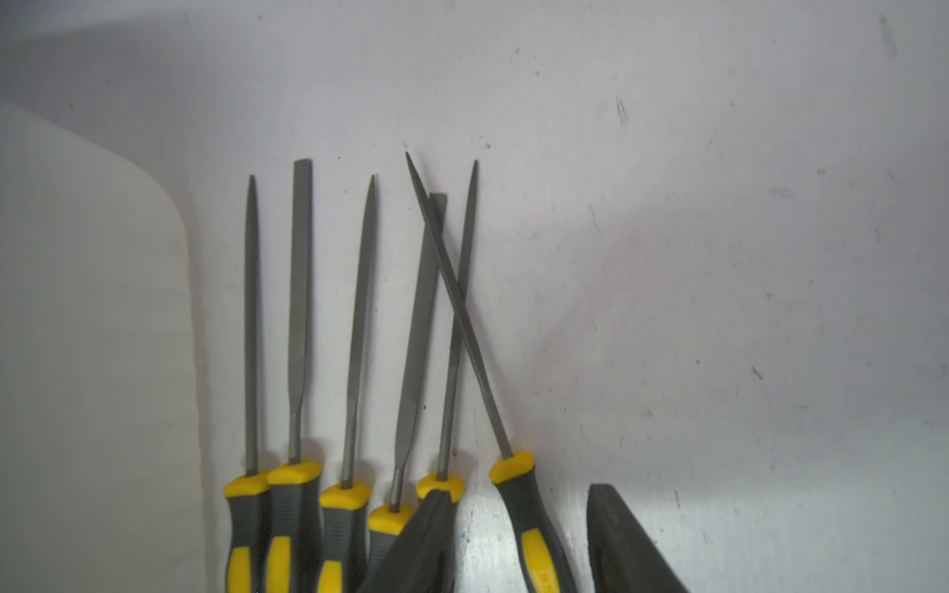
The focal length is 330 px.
> I need to line up with the tilted file at (534, 513). How far sideways (cm)? Answer in a sentence.
The left/right displacement of the tilted file at (534, 513) relative to the tool tip is 1.0 cm right.
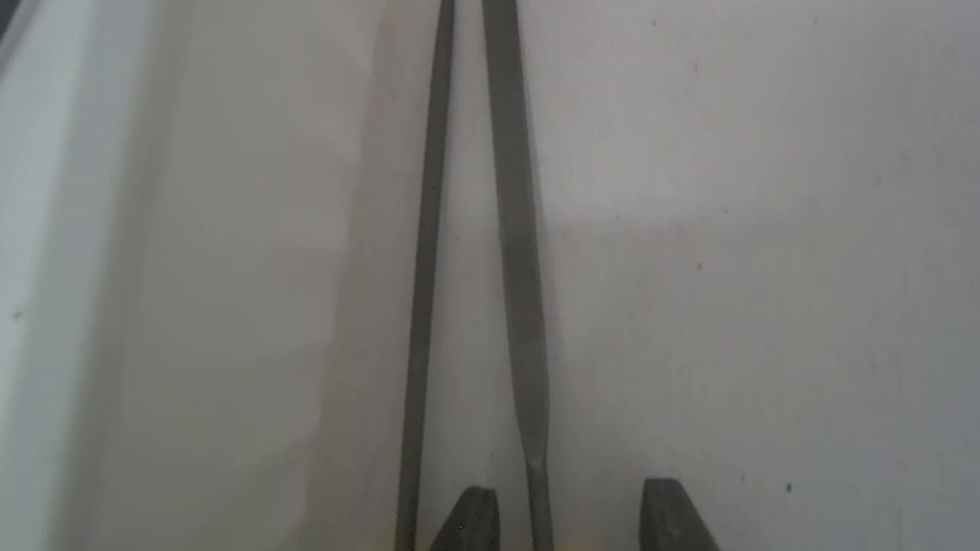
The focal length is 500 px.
> I need to line up with the tapered file at (431, 251). How far sideways (cm)? Answer in a sentence.
The left/right displacement of the tapered file at (431, 251) relative to the tool tip is 2.6 cm left.
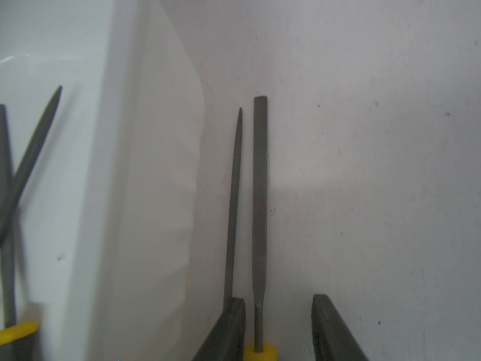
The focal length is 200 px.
> I need to line up with the pointed file at (233, 203). How far sideways (cm)? Answer in a sentence.
The left/right displacement of the pointed file at (233, 203) relative to the tool tip is 2.0 cm left.
